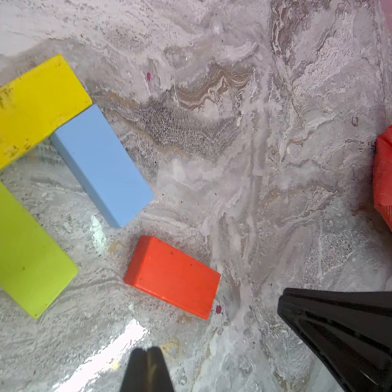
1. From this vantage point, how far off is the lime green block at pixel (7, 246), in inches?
4.8 inches
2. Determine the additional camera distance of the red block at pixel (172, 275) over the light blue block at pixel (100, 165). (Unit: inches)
1.0 inches
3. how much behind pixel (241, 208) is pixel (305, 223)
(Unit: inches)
2.0 inches
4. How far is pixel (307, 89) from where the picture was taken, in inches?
12.1 inches
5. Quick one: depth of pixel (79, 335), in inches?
6.0 inches
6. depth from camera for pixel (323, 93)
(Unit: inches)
12.7 inches
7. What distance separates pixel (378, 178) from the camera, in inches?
13.5 inches
